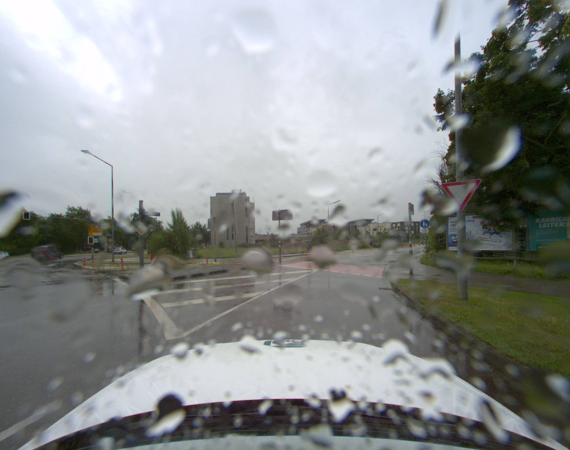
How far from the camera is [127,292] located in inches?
404

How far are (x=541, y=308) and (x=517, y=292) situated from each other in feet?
7.10

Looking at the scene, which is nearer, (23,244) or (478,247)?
(478,247)

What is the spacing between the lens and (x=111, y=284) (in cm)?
1026

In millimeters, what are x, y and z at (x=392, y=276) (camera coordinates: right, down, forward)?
(5148, 2442, 12335)

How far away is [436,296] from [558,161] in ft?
58.4

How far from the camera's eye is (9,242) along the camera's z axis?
53.9 metres

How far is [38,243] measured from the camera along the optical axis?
199ft

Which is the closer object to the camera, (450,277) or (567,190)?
(450,277)

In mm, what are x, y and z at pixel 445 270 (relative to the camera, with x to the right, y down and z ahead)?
(8806, 2533, 14263)

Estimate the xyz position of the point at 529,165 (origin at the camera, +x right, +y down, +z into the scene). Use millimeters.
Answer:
(14421, -3410, 15811)

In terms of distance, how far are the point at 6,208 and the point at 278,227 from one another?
6432cm

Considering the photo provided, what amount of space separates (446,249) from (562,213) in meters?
6.41

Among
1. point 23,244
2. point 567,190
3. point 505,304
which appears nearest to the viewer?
point 505,304

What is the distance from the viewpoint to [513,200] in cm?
1523

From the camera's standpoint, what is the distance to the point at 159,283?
10776 millimetres

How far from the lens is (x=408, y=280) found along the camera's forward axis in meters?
10.4

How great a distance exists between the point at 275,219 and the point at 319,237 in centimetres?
3812

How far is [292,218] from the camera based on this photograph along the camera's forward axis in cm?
2057

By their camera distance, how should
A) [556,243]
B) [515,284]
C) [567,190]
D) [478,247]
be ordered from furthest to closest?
1. [478,247]
2. [556,243]
3. [567,190]
4. [515,284]

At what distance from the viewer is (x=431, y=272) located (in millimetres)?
12921

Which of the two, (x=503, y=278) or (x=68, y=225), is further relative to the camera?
(x=68, y=225)

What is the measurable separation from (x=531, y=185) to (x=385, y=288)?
11815 millimetres
